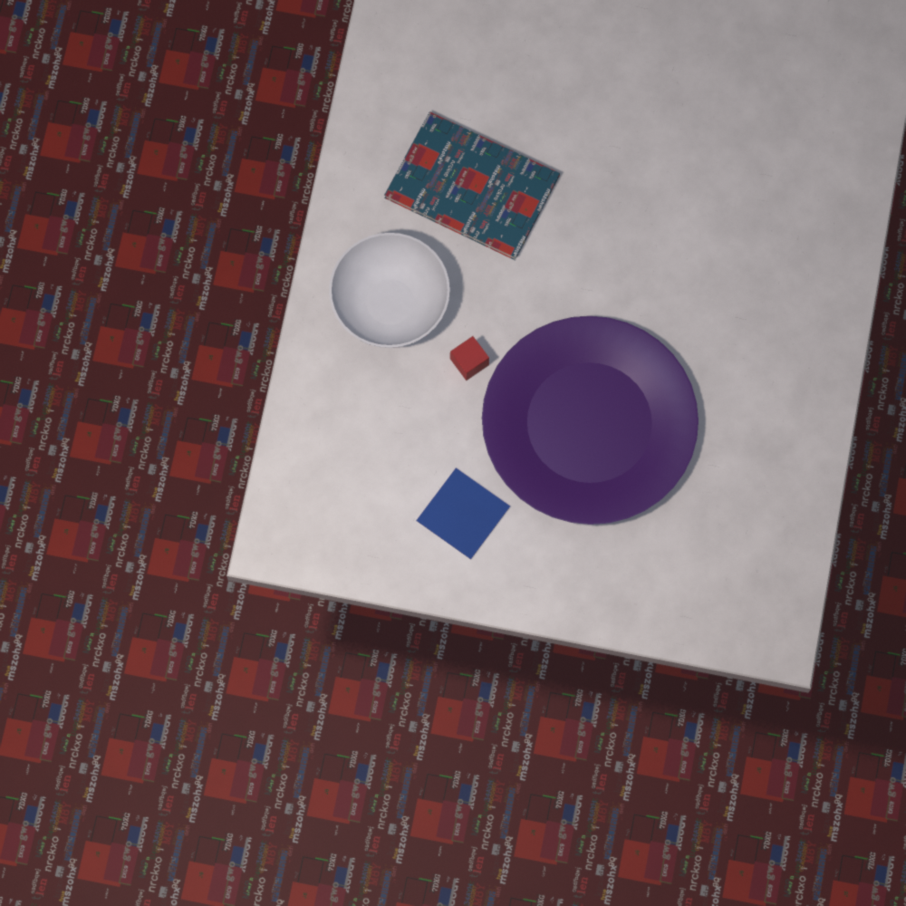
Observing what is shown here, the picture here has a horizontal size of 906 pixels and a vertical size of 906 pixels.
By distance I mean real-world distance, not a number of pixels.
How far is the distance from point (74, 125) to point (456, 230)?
1106 mm

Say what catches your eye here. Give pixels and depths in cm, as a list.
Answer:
- block (469, 358): 373.1 cm
- bowl (389, 290): 378.7 cm

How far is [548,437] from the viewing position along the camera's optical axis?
373.8 cm

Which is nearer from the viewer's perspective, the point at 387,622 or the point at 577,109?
the point at 577,109

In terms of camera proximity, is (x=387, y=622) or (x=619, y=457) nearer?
(x=619, y=457)

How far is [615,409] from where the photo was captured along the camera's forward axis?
3.75 metres

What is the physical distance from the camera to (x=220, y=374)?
15.109 ft

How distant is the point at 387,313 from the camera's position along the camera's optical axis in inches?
148.78

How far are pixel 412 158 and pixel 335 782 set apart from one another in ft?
3.50

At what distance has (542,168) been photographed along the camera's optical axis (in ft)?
12.54

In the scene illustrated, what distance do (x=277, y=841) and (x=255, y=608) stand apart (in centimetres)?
35.2

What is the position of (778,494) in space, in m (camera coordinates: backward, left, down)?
(-3.724, -0.404, 0.051)

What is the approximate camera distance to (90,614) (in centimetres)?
450.6

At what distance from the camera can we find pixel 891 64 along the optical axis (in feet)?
12.71

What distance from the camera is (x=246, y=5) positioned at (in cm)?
476.5

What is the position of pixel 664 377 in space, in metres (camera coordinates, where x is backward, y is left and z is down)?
(-3.749, -0.264, -0.095)

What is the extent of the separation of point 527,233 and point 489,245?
51 mm
